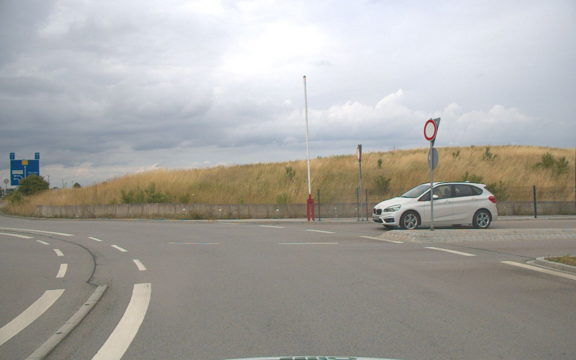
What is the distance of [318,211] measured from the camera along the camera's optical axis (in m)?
25.1

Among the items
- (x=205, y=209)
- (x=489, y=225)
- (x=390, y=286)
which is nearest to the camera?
(x=390, y=286)

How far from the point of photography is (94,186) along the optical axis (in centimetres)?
3881

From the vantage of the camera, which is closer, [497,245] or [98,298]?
[98,298]

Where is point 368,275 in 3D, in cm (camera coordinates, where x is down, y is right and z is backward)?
(157, 126, -807)

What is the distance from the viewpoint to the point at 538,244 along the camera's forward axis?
12241 millimetres

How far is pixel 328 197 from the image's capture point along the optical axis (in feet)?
88.9

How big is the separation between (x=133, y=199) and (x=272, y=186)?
8.28m

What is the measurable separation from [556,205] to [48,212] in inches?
1237

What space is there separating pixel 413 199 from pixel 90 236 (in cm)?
1094

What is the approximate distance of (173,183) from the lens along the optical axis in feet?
110

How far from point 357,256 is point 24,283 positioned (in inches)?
244

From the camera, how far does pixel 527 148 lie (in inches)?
1934

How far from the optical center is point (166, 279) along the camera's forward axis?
8.01m

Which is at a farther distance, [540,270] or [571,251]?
[571,251]

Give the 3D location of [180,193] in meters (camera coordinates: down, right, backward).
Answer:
(1.02, -7.21, -31.05)

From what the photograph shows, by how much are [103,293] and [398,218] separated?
10857mm

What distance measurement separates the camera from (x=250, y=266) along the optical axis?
364 inches

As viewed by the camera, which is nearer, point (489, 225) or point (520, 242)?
point (520, 242)

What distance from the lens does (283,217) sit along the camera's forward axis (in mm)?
24843

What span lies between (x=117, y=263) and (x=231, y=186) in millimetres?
20638

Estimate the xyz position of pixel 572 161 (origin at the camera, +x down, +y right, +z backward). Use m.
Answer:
(-1.18, 22.86, -39.55)

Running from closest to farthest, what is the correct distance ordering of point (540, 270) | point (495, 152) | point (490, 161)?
point (540, 270) → point (490, 161) → point (495, 152)
